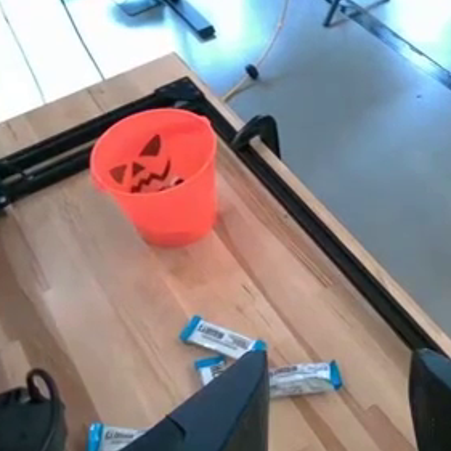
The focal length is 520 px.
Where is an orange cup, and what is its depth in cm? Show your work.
Location: (153, 153)
Opposite edges: (153, 109), (153, 243)
Apparent size = 243 - 109 = 134 px
True size ≈ 16.8 cm
Depth = focal length * true size / apparent size = 520 * 16.8 / 134 = 65.2 cm
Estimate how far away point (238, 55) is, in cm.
239.1
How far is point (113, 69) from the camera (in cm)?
238.8
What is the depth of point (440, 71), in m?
2.26
